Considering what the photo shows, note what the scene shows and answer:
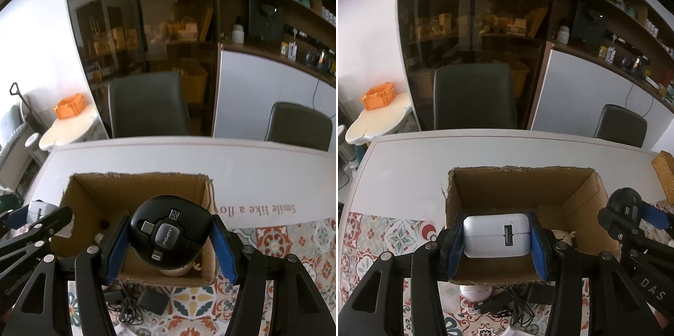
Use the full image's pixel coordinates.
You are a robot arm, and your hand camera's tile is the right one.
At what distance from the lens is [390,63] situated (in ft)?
2.825

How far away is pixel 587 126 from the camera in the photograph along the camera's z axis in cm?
104.8

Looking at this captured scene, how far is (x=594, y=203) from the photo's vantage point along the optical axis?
23.9cm

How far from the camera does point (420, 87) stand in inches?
34.38

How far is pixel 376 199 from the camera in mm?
308

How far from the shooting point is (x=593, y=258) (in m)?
0.065

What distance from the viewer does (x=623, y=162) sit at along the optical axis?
0.507m

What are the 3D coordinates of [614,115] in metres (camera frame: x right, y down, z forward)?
(0.451, -0.221, 0.518)

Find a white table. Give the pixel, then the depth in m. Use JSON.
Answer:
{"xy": [407, 168], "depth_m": 0.377}

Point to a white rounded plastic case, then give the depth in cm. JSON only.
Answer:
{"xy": [496, 236], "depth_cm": 9.1}

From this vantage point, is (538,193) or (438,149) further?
(438,149)

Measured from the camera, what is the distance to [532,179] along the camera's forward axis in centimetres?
24.3

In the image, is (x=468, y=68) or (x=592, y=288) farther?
(x=468, y=68)

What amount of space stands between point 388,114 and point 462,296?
1.242 meters

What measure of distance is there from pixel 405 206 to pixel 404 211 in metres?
0.011

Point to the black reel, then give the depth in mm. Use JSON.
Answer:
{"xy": [627, 204], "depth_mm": 108}

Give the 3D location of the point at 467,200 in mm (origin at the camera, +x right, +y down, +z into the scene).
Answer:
(-71, 59, 280)

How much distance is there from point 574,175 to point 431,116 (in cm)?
113.1

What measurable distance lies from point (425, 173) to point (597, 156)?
0.547 metres

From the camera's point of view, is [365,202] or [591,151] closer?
[365,202]

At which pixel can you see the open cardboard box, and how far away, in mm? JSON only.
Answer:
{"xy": [523, 181], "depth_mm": 244}
